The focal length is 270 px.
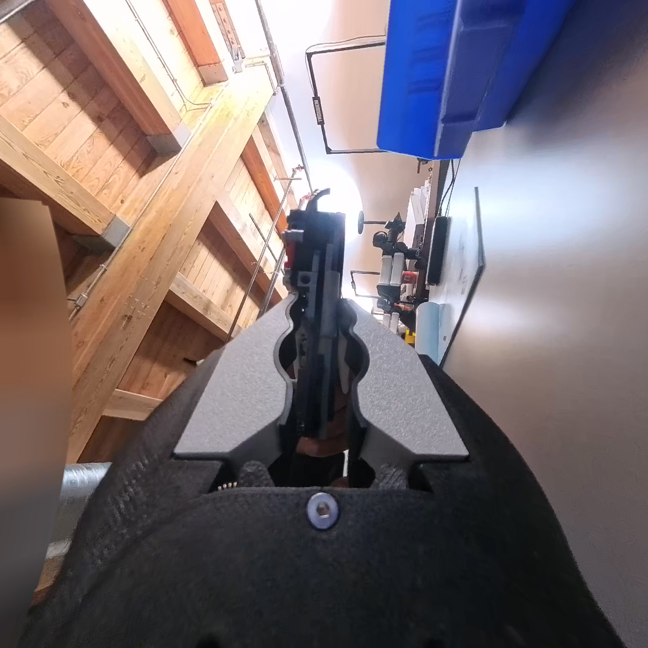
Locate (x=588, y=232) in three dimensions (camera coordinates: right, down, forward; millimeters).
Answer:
(91, -31, 94)

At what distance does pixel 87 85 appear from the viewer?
2.09 m

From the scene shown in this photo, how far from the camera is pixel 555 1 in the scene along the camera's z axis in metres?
0.12

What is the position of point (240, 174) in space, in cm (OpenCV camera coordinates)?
(-121.4, -218.4, 396.7)

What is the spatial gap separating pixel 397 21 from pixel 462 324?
27.4 cm

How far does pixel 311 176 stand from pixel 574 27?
5.01m

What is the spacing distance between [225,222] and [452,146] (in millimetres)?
3705

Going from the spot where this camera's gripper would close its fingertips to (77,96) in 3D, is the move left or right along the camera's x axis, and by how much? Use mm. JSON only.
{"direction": "left", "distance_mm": 1848}

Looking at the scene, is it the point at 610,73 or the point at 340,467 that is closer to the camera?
the point at 610,73

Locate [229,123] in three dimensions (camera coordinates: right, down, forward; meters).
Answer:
(-0.932, -1.983, 2.687)

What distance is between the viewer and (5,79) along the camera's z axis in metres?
1.68

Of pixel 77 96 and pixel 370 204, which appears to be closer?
pixel 77 96

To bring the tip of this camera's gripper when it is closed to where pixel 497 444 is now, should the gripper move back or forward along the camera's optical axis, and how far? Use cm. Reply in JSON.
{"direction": "back", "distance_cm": 8.6}

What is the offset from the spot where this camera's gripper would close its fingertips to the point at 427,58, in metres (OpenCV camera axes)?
(0.088, -0.208, 0.075)

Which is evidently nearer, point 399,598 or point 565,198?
point 399,598

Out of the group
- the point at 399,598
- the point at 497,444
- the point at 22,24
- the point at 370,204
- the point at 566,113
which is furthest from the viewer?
the point at 370,204

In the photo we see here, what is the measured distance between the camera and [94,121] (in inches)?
85.32

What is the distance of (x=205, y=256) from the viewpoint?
11.525ft

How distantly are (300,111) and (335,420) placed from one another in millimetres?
4651

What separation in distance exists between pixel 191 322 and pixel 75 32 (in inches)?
100.18

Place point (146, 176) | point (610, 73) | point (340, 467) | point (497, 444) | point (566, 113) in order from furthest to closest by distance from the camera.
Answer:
point (146, 176)
point (340, 467)
point (566, 113)
point (610, 73)
point (497, 444)

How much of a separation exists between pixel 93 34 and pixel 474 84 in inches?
122.70

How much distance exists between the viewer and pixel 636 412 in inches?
2.61

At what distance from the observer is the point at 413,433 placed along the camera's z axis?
0.227ft

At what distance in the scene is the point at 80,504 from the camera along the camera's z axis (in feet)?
5.11

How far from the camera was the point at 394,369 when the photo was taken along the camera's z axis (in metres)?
0.09

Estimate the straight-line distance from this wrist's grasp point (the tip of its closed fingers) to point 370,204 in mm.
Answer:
5187
